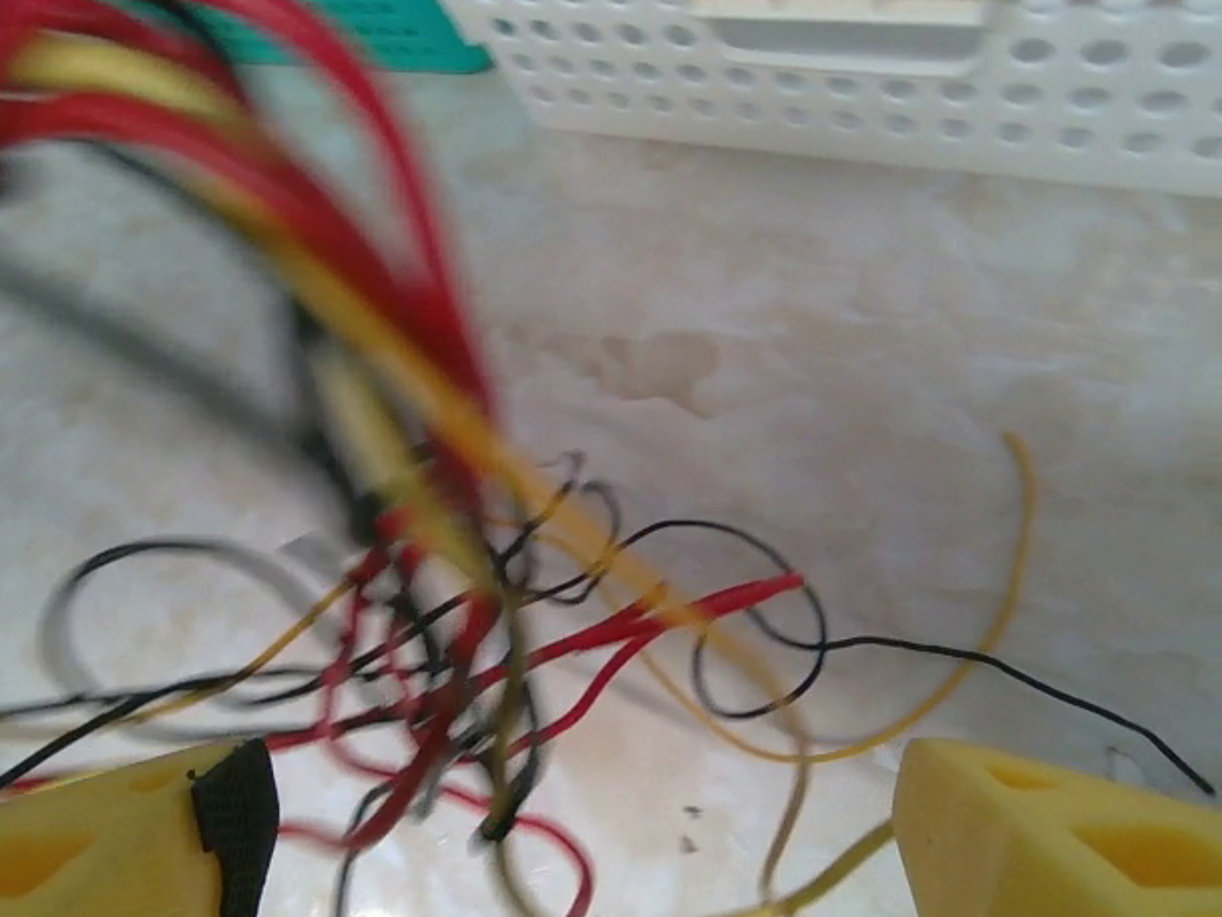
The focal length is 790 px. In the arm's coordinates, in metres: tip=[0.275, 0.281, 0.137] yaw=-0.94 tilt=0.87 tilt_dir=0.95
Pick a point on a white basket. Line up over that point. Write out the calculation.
White basket: at (1086, 89)
Spot straight below the gripper: (751, 777)
Error right in the image ≈ 0.099 m
Error up in the image ≈ 0.153 m
Image right, in the arm's axes = (cos(yaw), sin(yaw)) = (cos(-0.94), sin(-0.94)) = (0.590, -0.808)
Image up, in the arm's axes = (-sin(yaw), cos(yaw)) = (0.808, 0.590)
Move = error right × image right + error up × image up = 0.099 × (0.590, -0.808) + 0.153 × (0.808, 0.590) = (0.182, 0.010) m
Target = tip + move = (0.275, 0.281) + (0.182, 0.010) = (0.457, 0.291) m
Distance to move = √(0.182² + 0.010²) = 0.182 m
Lined up before the move (within 0.02 m)? 0.182 ≥ 0.02, so no
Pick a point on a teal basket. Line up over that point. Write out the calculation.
Teal basket: at (402, 29)
Spot straight below the gripper: (751, 777)
Error right in the image ≈ -0.098 m
Error up in the image ≈ 0.257 m
Image right, in the arm's axes = (cos(yaw), sin(yaw)) = (cos(-0.94), sin(-0.94)) = (0.590, -0.808)
Image up, in the arm's axes = (-sin(yaw), cos(yaw)) = (0.808, 0.590)
Move = error right × image right + error up × image up = -0.098 × (0.590, -0.808) + 0.257 × (0.808, 0.590) = (0.150, 0.231) m
Target = tip + move = (0.275, 0.281) + (0.150, 0.231) = (0.425, 0.512) m
Distance to move = √(0.150² + 0.231²) = 0.275 m
Lined up before the move (within 0.02 m)? 0.275 ≥ 0.02, so no
